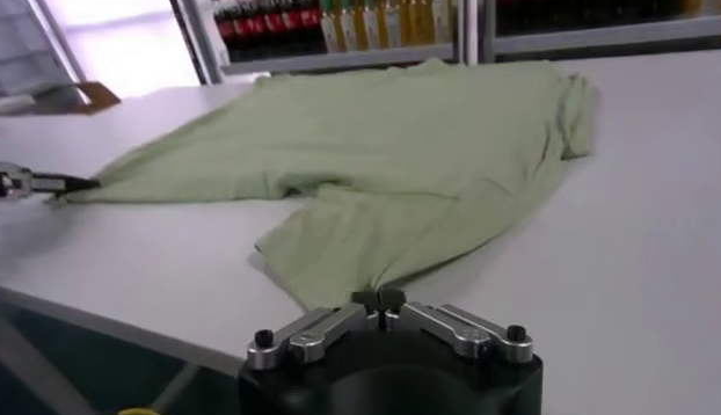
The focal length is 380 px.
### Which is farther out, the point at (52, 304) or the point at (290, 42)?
The point at (290, 42).

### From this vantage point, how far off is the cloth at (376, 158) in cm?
About 39.8 centimeters.

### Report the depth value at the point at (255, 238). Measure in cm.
It's about 33.4 centimeters away.

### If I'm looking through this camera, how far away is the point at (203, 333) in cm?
Roughly 25.1 centimeters.

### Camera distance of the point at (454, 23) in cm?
It's 106.5 centimeters away.

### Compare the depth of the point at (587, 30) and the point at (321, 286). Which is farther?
The point at (587, 30) lies farther out.

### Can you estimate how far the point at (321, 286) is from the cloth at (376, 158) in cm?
I get 18.3 centimeters.

